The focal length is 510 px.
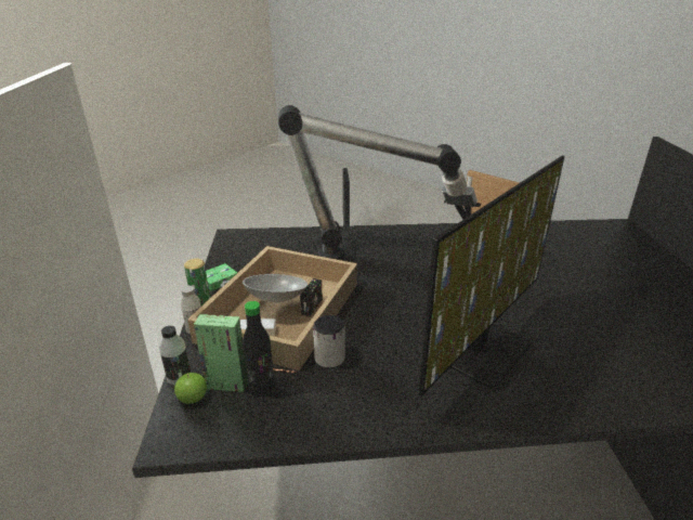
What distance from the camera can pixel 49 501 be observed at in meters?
1.378

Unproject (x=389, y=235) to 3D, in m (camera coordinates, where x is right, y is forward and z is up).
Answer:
(0.156, 1.823, 0.088)

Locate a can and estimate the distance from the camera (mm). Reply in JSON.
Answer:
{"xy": [197, 278], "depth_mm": 1402}

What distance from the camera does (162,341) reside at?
1147mm

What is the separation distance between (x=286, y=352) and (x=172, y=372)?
10.03 inches

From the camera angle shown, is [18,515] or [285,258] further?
[285,258]

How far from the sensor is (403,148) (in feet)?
4.655

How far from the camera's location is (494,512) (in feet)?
6.216

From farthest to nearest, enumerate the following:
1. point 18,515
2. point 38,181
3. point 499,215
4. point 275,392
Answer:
1. point 38,181
2. point 18,515
3. point 275,392
4. point 499,215

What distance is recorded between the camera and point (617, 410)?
1097 mm

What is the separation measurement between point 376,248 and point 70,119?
1.010 m

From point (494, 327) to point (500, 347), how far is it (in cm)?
8.0

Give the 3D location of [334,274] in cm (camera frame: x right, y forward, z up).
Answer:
(-3.6, 154.4, -4.5)

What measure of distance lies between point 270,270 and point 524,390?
2.779 feet

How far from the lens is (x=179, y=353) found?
1.157m

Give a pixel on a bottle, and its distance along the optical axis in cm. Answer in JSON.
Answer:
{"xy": [258, 353], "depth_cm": 109.3}

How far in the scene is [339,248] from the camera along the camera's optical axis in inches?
65.77

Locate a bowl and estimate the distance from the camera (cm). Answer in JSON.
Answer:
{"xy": [275, 285], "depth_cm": 146.0}

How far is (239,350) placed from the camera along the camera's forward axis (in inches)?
44.09

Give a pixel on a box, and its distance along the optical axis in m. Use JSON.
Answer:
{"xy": [221, 352], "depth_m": 1.115}

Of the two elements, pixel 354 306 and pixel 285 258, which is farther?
pixel 285 258
